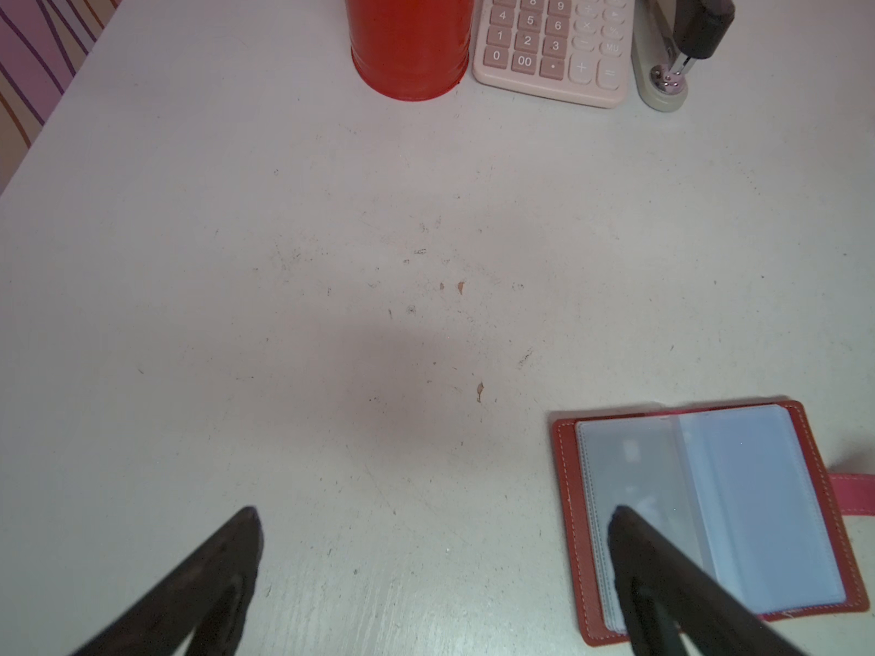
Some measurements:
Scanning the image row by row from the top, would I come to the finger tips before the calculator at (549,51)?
no
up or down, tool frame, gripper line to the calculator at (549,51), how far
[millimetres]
up 133 mm
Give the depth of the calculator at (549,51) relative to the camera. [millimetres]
275 mm
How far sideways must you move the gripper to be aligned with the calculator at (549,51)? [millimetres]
right 86 mm
